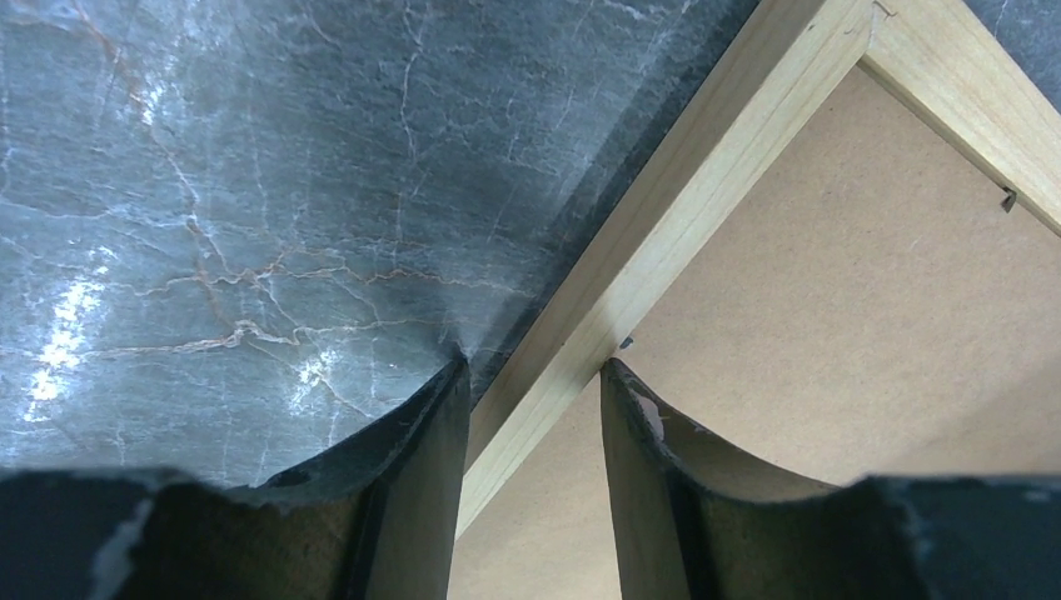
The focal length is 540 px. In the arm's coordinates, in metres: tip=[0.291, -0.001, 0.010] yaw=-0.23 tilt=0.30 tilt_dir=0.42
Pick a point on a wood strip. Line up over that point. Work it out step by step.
Wood strip: at (801, 43)
Where the gripper would land: (532, 369)
Error right in the image: about 0.046 m
Error up in the image: about 0.085 m
Image right, in the arm's axes = (cos(yaw), sin(yaw)) = (cos(-0.23), sin(-0.23)) = (0.974, -0.228)
Image up, in the arm's axes = (-sin(yaw), cos(yaw)) = (0.228, 0.974)
Move = error right * image right + error up * image up = 0.046 * (0.974, -0.228) + 0.085 * (0.228, 0.974) = (0.064, 0.072) m
Goal = tip + move = (0.291, -0.001) + (0.064, 0.072) = (0.355, 0.071) m
Length of the move = sqrt(0.064^2 + 0.072^2) = 0.096 m
Lined up already (within 0.02 m)? 0.096 >= 0.02, so no
